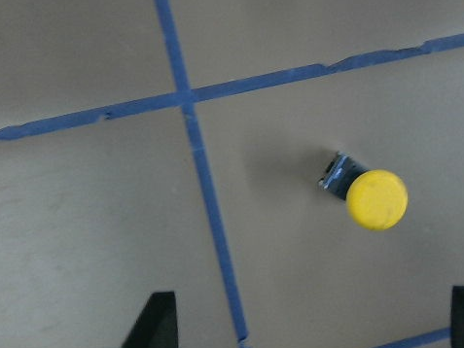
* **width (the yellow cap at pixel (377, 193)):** 3.7 cm.
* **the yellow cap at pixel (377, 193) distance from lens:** 27.9 cm.
